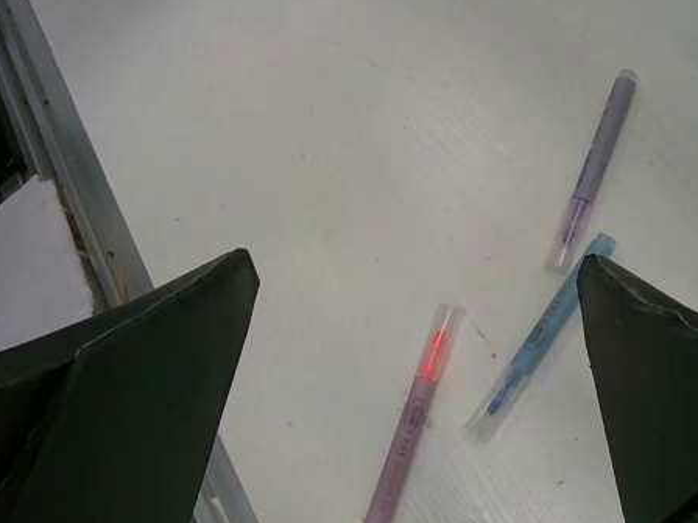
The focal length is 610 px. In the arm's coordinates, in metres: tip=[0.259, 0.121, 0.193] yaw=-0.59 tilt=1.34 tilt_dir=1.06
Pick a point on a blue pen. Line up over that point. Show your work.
Blue pen: pixel (514, 377)
Going straight down, the gripper lands at: (539, 380)
Offset right in the picture ≈ -0.011 m
Offset up in the picture ≈ 0.001 m
Picture right, in the arm's axes = (cos(yaw), sin(yaw)) = (cos(-0.59), sin(-0.59)) = (0.831, -0.556)
Picture up, in the arm's axes = (-sin(yaw), cos(yaw)) = (0.556, 0.831)
Move = offset right × picture right + offset up × picture up = -0.011 × (0.831, -0.556) + 0.001 × (0.556, 0.831) = (-0.009, 0.007) m
New position = tip + move = (0.259, 0.121) + (-0.009, 0.007) = (0.250, 0.128) m
Distance to move = √((-0.009)² + 0.007²) = 0.011 m
Already lined up (within 0.02 m)? 0.011 < 0.02, so yes
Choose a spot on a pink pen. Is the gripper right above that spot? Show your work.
Pink pen: pixel (380, 514)
Going straight down, the gripper lands at: (539, 380)
Offset right in the picture ≈ -0.079 m
Offset up in the picture ≈ -0.061 m
Picture right, in the arm's axes = (cos(yaw), sin(yaw)) = (cos(-0.59), sin(-0.59)) = (0.831, -0.556)
Picture up, in the arm's axes = (-sin(yaw), cos(yaw)) = (0.556, 0.831)
Move = offset right × picture right + offset up × picture up = -0.079 × (0.831, -0.556) + (-0.061) × (0.556, 0.831) = (-0.100, -0.007) m
New position = tip + move = (0.259, 0.121) + (-0.100, -0.007) = (0.159, 0.114) m
Distance to move = √((-0.100)² + (-0.007)²) = 0.100 m
Lined up (within 0.02 m)? 0.100 ≥ 0.02, so no
